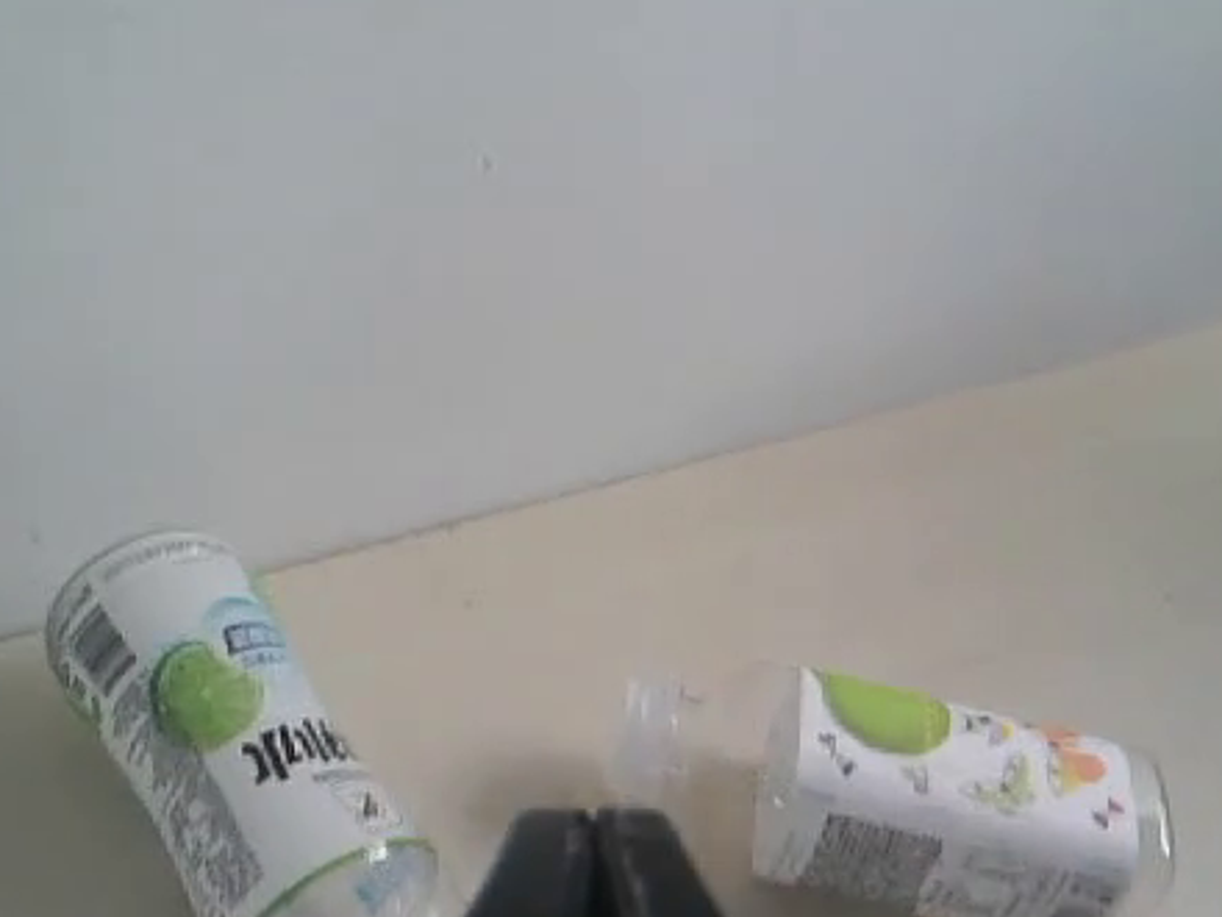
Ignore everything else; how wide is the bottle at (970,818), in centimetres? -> 6.9 centimetres
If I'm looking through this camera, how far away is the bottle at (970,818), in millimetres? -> 430 millimetres
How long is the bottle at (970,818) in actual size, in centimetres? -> 18.3 centimetres
